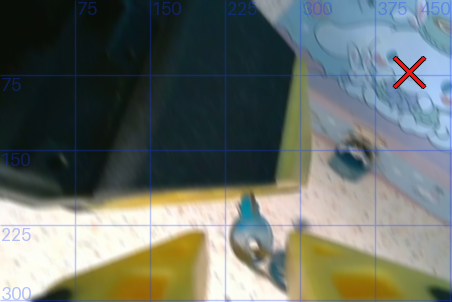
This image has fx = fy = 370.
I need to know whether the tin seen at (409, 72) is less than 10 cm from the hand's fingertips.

No

